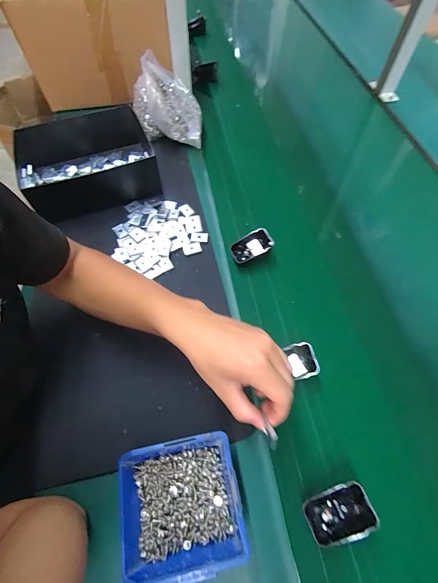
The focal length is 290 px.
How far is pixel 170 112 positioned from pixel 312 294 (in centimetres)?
49.6

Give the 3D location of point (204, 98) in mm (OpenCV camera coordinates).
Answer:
(-42, -549, 829)

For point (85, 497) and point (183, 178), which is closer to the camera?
point (85, 497)

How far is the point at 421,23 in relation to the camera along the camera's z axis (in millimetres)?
693

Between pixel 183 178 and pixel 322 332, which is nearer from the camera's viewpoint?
pixel 322 332

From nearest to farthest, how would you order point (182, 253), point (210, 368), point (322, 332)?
point (210, 368)
point (322, 332)
point (182, 253)

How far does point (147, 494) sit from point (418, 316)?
0.465m

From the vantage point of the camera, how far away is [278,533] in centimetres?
32.4

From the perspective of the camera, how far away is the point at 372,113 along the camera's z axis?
2.720 feet

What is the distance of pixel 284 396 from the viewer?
26.4 cm

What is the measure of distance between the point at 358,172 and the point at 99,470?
35.75 inches

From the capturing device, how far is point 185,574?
0.867 feet

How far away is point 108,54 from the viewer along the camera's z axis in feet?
2.149

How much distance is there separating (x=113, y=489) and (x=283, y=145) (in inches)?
39.55

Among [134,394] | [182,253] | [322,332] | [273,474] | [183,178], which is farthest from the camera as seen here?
[183,178]

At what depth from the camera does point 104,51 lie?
2.142 feet

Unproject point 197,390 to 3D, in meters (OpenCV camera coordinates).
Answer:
(-0.029, 0.135, 0.397)

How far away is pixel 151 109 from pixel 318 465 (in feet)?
2.331

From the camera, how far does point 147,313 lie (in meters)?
0.312

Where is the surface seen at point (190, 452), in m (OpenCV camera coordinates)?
(-0.033, 0.187, 0.340)

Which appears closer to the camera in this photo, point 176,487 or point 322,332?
point 176,487

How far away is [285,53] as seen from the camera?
1.272 m

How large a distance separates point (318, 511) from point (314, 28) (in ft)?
4.891
